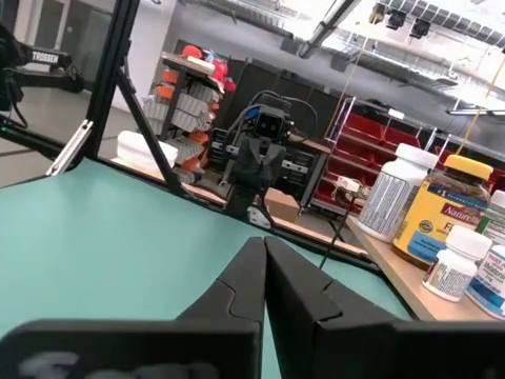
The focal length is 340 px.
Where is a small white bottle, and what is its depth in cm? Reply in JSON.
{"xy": [450, 274], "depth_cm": 32.1}
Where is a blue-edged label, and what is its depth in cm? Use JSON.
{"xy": [424, 246], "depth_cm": 39.3}
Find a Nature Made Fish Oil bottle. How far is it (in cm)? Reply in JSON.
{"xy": [452, 198], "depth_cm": 37.8}
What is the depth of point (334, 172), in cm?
395.0
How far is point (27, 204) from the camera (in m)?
0.51
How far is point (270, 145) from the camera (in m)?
0.57
